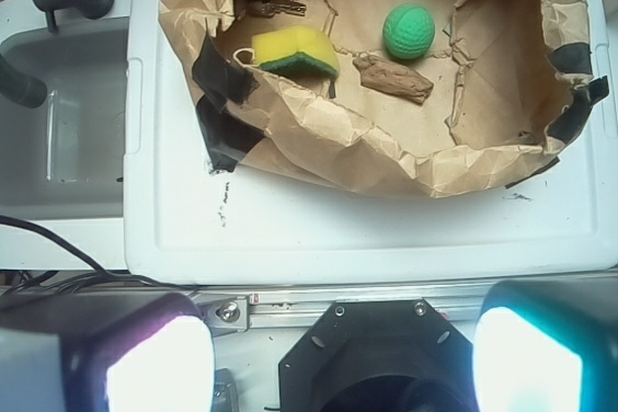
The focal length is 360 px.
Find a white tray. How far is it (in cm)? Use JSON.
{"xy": [362, 237], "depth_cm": 29.0}
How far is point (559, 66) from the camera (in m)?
0.195
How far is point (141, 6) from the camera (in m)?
0.313
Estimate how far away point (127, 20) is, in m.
0.320
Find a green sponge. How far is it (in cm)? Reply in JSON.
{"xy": [297, 49], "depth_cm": 26.1}
